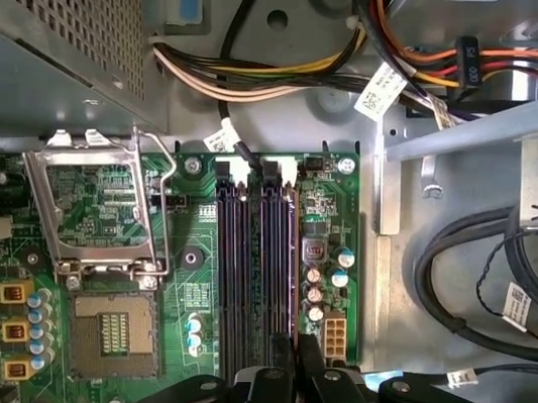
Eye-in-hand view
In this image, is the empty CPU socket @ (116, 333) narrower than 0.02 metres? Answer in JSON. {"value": false}
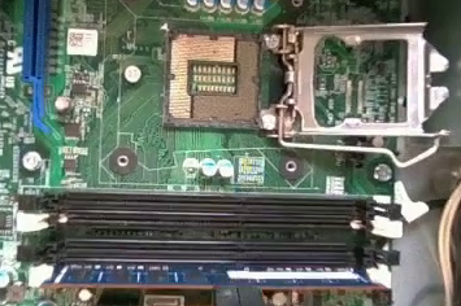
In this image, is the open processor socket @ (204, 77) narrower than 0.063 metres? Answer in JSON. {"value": true}
